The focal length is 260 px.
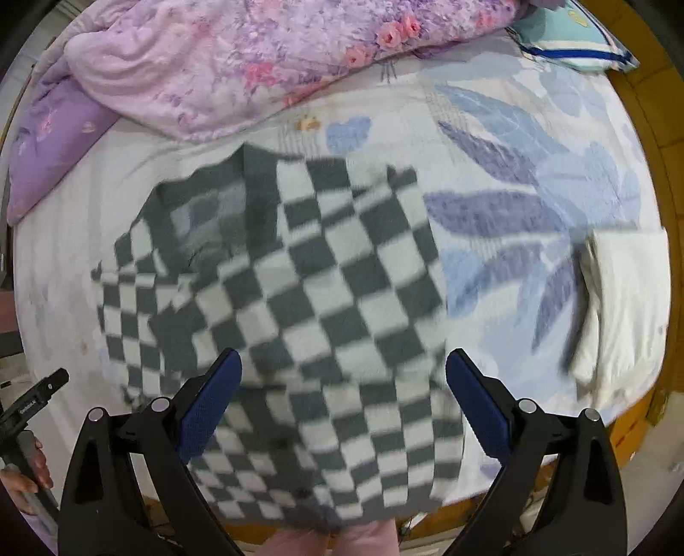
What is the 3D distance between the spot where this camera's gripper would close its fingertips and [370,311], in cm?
16.7

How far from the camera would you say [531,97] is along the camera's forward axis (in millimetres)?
288

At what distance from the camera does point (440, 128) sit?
0.31m

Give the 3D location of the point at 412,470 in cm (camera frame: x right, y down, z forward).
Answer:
(10.9, 29.7, 32.0)

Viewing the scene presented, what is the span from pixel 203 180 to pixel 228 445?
0.40 meters

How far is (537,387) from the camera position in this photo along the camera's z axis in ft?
1.03

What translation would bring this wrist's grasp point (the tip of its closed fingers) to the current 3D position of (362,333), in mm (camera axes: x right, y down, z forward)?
(22, 24, 161)

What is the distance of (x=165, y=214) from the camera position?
32.0cm

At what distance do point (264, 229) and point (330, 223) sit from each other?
3.25 inches

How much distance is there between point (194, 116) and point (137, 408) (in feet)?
1.65

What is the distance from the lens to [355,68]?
0.28m

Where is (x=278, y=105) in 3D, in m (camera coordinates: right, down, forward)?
(-0.086, -0.236, 0.297)

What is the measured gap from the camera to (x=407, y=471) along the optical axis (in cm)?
32.0

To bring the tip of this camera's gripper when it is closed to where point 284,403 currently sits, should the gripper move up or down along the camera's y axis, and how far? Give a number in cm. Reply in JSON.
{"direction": "down", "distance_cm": 12.4}

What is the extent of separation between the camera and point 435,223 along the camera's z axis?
12.29 inches

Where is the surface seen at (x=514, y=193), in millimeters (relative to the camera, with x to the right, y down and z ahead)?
(248, -121, 305)

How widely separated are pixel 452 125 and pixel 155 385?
595mm

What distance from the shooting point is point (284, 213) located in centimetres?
31.0

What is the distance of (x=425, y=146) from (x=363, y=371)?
11.60 inches

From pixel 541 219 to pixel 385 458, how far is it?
0.42m

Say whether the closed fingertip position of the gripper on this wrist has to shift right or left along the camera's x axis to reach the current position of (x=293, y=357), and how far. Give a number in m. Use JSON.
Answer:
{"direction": "left", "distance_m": 0.057}

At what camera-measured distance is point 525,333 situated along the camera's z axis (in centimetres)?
31.0
